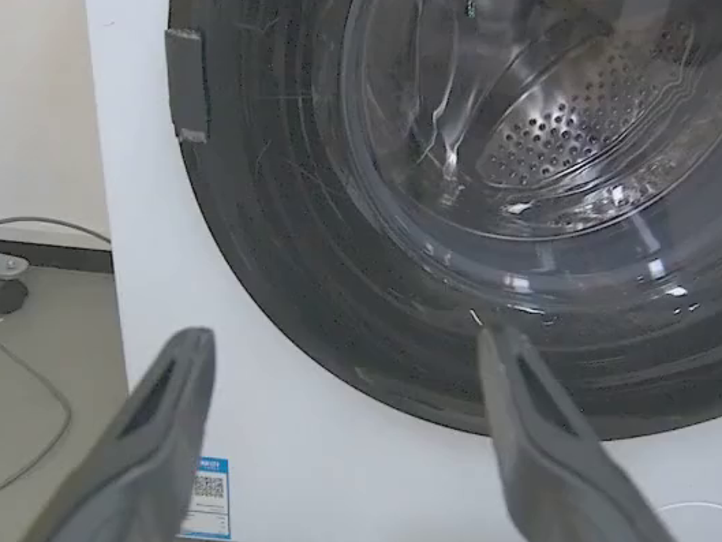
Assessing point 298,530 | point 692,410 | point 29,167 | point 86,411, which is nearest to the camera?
point 692,410

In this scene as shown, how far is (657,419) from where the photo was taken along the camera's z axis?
0.482 meters

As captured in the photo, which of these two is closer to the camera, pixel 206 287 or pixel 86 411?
pixel 206 287

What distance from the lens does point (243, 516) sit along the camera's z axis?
2.018 feet

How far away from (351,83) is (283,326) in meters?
0.170

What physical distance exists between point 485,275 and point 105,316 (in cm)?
70.0

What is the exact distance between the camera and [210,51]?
15.12 inches

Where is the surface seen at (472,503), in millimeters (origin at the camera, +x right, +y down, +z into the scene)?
(99, 209, 590)

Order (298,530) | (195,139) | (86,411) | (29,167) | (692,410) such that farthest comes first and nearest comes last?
(29,167) → (86,411) → (298,530) → (692,410) → (195,139)

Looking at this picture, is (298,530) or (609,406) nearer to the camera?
(609,406)

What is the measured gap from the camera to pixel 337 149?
1.465 ft

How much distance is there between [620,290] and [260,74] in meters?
0.296

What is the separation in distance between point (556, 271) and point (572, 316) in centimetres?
4.1

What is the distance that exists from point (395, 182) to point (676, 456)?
33.2 cm

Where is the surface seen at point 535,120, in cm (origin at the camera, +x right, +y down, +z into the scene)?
(12.2, -10.5, 47.6)

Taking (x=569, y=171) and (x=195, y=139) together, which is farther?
(x=569, y=171)

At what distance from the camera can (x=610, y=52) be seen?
0.449 metres

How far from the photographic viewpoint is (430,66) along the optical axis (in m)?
0.453

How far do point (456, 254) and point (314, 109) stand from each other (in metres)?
0.153

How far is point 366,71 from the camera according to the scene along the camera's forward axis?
1.450 feet

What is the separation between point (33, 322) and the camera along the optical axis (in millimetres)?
989

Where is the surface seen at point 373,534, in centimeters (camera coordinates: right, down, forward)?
(1.0, 25.0, 61.8)

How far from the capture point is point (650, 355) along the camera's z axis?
1.539 feet
